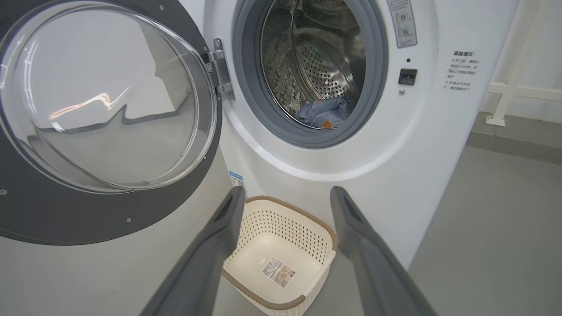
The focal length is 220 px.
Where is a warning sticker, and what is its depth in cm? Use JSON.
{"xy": [279, 273], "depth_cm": 52.8}
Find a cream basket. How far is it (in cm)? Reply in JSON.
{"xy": [286, 236], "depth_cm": 59.9}
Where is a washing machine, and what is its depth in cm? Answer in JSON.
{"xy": [176, 100], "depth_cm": 43.9}
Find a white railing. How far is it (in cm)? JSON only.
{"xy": [510, 89], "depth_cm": 77.2}
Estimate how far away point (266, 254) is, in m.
0.582
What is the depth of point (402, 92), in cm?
30.6
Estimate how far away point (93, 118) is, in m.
0.345
